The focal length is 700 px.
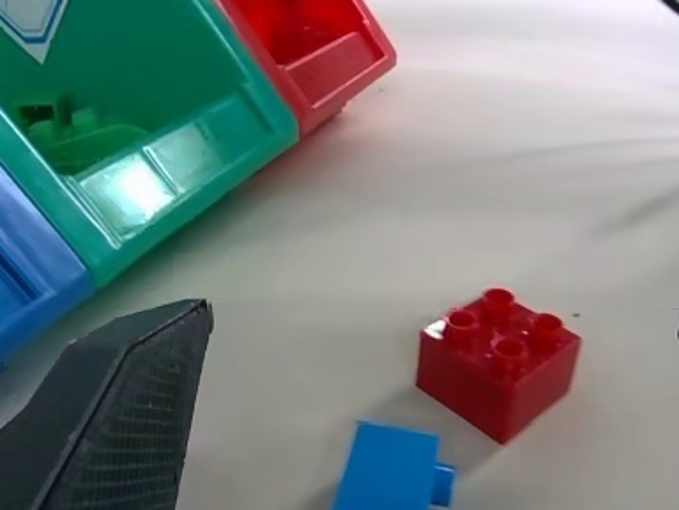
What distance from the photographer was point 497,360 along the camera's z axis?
169 mm

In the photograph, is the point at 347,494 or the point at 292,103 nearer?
the point at 347,494

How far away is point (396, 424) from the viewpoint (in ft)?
0.587

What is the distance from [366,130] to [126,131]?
0.133m

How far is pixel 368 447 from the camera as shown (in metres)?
0.154

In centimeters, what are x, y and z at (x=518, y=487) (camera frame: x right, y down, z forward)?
(4.3, 5.5, 16.0)

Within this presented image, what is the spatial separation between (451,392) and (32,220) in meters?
0.115

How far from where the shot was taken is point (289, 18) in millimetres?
388

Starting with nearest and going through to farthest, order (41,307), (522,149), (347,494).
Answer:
(347,494) < (41,307) < (522,149)

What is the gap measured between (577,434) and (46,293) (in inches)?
5.39

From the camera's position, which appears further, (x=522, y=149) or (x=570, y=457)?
(x=522, y=149)

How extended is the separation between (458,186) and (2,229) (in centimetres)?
18.6

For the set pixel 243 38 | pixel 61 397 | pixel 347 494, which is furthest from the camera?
pixel 243 38

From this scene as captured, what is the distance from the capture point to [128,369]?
0.075 meters

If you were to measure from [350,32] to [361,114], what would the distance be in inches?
1.67

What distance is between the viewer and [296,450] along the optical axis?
170mm

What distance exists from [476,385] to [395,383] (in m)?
0.026

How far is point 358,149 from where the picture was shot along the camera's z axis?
13.28 inches

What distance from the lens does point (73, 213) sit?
0.191m

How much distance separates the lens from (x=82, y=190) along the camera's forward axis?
0.197 meters

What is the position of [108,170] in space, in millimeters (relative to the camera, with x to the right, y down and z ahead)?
(-68, -25, 212)

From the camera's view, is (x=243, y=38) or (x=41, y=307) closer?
(x=41, y=307)

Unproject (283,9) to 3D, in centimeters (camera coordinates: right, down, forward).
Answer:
(-3.0, -13.4, 38.8)
